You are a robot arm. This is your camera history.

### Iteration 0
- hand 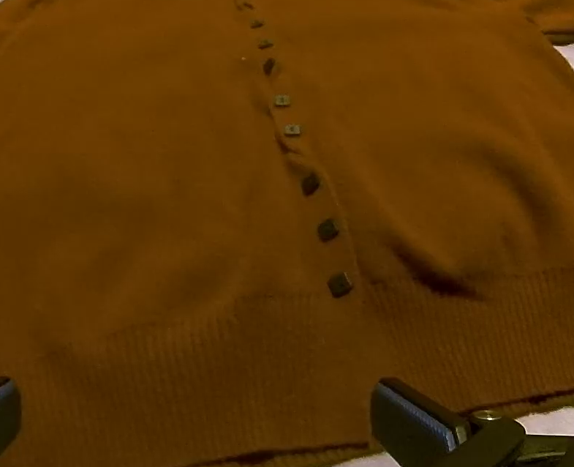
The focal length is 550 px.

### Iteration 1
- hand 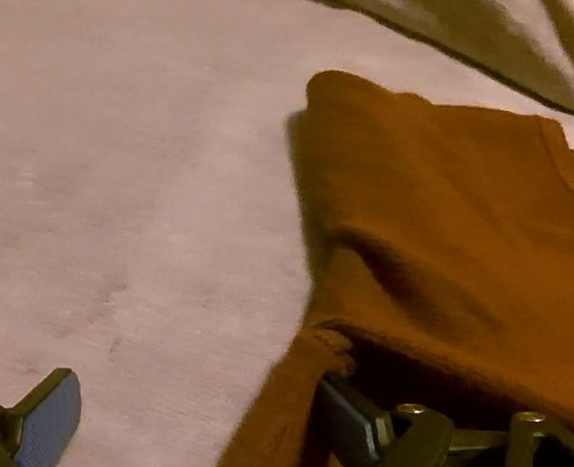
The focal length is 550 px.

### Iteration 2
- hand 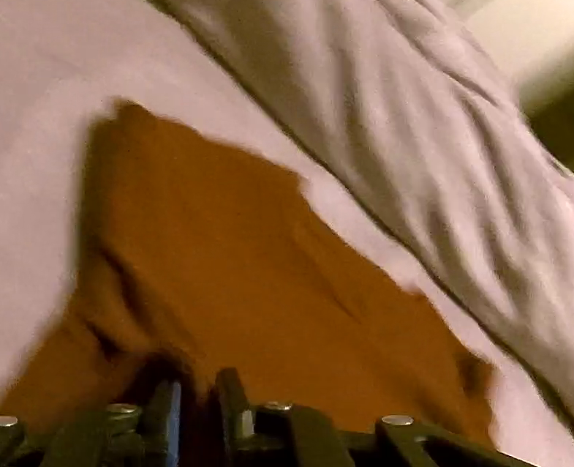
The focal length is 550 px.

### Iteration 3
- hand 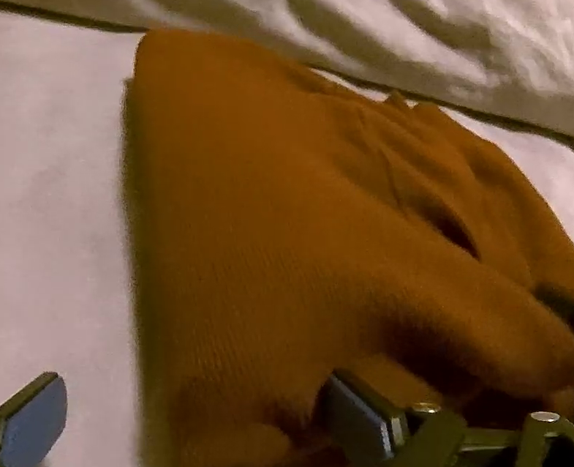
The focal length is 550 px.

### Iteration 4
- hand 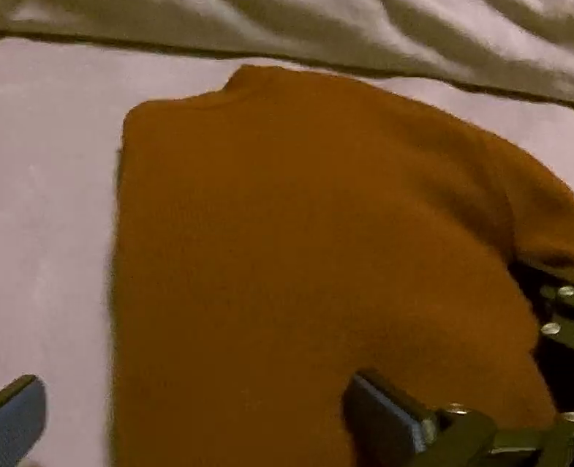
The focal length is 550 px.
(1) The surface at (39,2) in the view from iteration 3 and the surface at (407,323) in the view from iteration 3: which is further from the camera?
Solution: The surface at (39,2) in the view from iteration 3.
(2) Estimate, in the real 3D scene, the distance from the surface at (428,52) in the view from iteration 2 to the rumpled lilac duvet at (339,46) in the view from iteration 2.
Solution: Approximately 189 mm.
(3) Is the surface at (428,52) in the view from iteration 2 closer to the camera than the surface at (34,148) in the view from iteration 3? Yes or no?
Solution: No.
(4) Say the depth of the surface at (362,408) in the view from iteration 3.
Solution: Approximately 116 mm.
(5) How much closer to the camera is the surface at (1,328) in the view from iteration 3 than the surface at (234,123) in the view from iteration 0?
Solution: 128 mm.
